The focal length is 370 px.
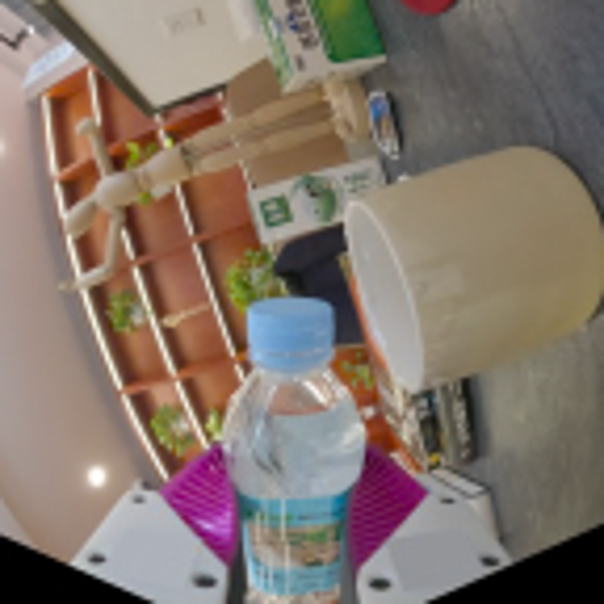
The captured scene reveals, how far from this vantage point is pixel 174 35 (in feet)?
2.436

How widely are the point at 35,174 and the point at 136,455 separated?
7.303ft

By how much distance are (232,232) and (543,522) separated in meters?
2.330

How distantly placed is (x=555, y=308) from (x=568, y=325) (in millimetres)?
17

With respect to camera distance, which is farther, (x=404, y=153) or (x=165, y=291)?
(x=165, y=291)

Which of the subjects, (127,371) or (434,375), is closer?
(434,375)

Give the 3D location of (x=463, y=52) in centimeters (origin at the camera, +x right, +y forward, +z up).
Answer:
(8.5, 14.1, 12.7)

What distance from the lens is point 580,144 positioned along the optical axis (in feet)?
0.318

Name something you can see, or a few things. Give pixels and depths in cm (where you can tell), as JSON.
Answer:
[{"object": "big wooden shelf", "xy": [178, 224], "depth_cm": 229.8}, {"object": "water bottle", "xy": [299, 455]}, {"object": "large cream bucket", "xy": [484, 266], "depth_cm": 10.4}]

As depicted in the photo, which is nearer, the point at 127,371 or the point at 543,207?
the point at 543,207

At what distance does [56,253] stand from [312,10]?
8.482ft

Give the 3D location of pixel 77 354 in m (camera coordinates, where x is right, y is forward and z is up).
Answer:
(-1.523, 2.143, -0.368)

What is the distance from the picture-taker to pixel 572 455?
0.480ft

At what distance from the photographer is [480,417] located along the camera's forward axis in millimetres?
281

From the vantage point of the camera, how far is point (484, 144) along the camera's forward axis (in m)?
0.166

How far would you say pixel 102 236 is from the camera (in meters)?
2.272

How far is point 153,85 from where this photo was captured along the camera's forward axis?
968mm

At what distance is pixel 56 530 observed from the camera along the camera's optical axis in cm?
178.1
